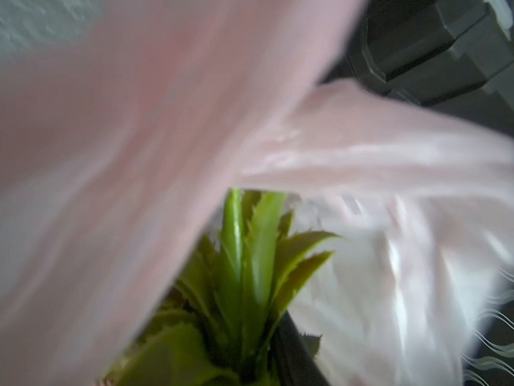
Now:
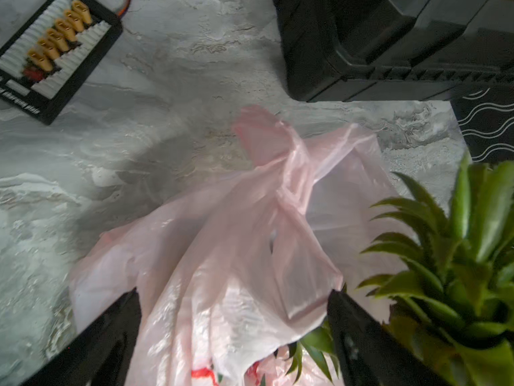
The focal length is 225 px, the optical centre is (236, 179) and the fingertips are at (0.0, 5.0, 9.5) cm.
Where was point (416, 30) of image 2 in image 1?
[448, 56]
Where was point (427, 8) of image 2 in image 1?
[466, 35]
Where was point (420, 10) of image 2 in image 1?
[460, 33]
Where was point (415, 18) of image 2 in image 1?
[453, 40]
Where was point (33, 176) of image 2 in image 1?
out of view
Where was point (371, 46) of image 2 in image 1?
[397, 58]
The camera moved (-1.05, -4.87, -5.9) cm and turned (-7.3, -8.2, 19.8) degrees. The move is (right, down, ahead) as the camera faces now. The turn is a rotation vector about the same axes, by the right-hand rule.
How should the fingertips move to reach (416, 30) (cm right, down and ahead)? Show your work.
Match in image 1: (448, 56)
Lens distortion: small
With the camera's turn undone = (448, 56) rotated by (7.3, 8.2, -19.8) degrees = (470, -102)
Disparity in y = -102 - 30 = -132 px
Pixels from centre = -102 - 179 = -281 px
Depth = (focal length * move down - pixels from centre * move ahead) / disparity = (225 * (-4.87) - (-281) * (-5.9)) / (-132) = (-1095.75 - 1657.9) / (-132) = -2753.65 / (-132) = 20.9 cm
Right of the camera ~ 16.8 cm
Down from the camera ~ -12.9 cm
From the fingertips = (right, down, depth) - fingertips = (16.8, -12.9, 20.9) - (0.0, 5.0, 9.5) = (16.8, -17.9, 11.4) cm
Would the fingertips close on that exact spot? no
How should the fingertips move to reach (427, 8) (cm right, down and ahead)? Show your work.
Match in image 1: (466, 35)
Lens distortion: small
With the camera's turn undone = (466, 35) rotated by (7.3, 8.2, -19.8) degrees = (489, -144)
Disparity in y = -144 - 8 = -152 px
Pixels from centre = -144 - 179 = -323 px
Depth = (focal length * move down - pixels from centre * move ahead) / disparity = (225 * (-4.87) - (-323) * (-5.9)) / (-152) = (-1095.75 - 1905.7) / (-152) = -3001.45 / (-152) = 19.7 cm
Right of the camera ~ 16.8 cm
Down from the camera ~ -13.9 cm
From the fingertips = (right, down, depth) - fingertips = (16.8, -13.9, 19.7) - (0.0, 5.0, 9.5) = (16.8, -18.9, 10.2) cm
Would the fingertips close on that exact spot? no
